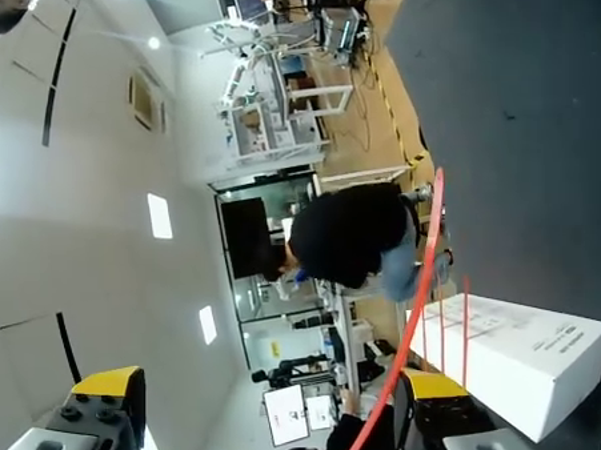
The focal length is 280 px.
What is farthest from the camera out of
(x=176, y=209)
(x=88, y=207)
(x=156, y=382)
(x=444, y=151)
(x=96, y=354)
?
(x=176, y=209)

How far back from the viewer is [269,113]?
175.59 inches

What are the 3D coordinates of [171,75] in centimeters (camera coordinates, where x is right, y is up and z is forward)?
(-234.3, 293.2, 439.8)

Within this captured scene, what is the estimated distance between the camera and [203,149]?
468.1 centimetres

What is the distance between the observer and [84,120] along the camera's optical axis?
6.392 ft

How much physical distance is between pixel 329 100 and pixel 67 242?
11.095 feet

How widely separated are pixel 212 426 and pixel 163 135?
472.9 centimetres

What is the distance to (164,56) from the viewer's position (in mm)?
4178

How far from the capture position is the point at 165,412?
2.328 meters

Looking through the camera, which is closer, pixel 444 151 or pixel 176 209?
pixel 444 151

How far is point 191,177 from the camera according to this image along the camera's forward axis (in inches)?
186.08

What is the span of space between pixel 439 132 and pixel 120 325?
271.4 centimetres

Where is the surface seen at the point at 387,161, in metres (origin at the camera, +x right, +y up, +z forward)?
(0.778, 0.572, 2.397)

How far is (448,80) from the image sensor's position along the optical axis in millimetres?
321

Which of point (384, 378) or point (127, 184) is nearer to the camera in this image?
point (384, 378)

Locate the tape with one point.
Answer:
(425, 285)

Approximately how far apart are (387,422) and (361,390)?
61.5 centimetres

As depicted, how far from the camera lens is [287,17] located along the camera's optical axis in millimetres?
3464
